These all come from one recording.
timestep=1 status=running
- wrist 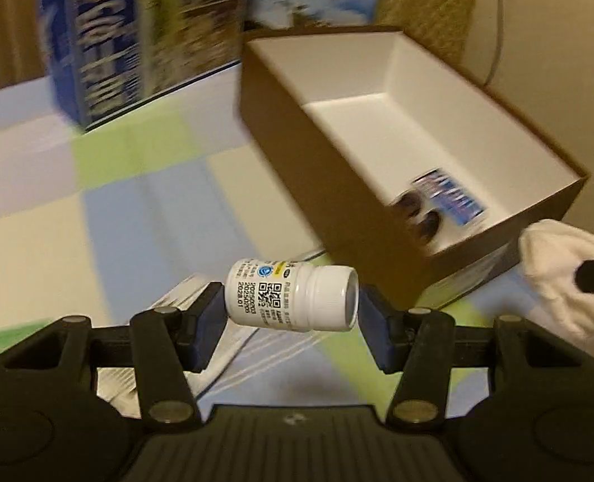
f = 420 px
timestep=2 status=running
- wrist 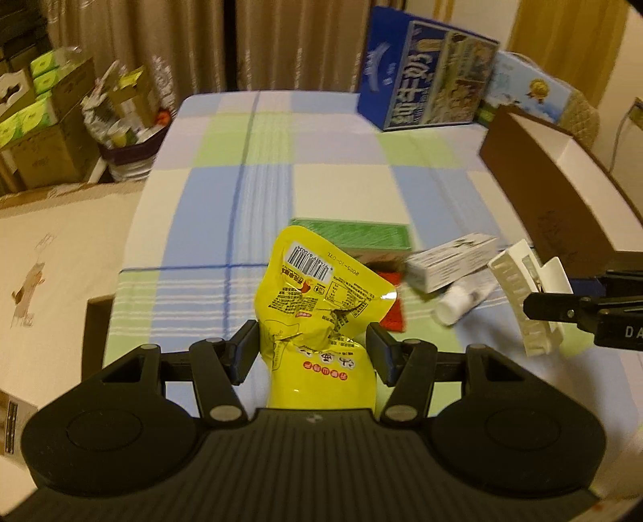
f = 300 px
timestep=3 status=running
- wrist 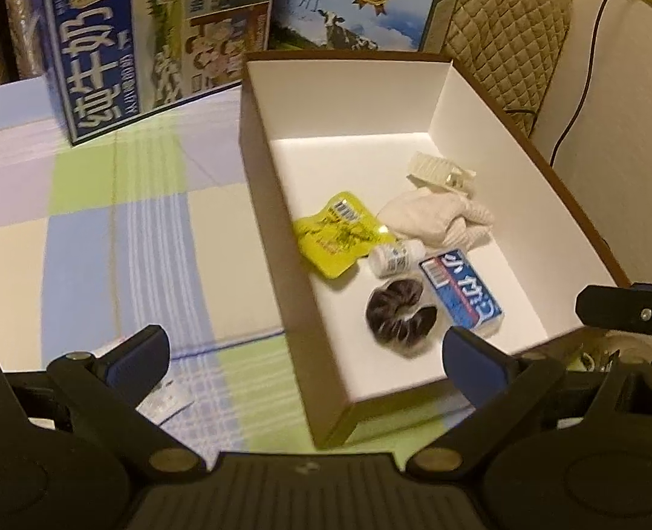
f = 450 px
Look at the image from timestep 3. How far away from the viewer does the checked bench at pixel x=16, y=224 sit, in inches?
Close to 14.7 inches.
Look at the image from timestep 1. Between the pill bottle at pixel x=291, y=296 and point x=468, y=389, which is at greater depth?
Point x=468, y=389 lies farther out.
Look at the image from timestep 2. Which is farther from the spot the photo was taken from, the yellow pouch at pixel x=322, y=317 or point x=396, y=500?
Looks like the yellow pouch at pixel x=322, y=317.
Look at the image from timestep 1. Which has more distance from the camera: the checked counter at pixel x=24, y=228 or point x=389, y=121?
Point x=389, y=121 is the farther one.
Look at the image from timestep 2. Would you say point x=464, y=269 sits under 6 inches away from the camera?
no
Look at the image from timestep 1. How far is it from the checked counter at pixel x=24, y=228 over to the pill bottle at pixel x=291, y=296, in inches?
~13.7 inches
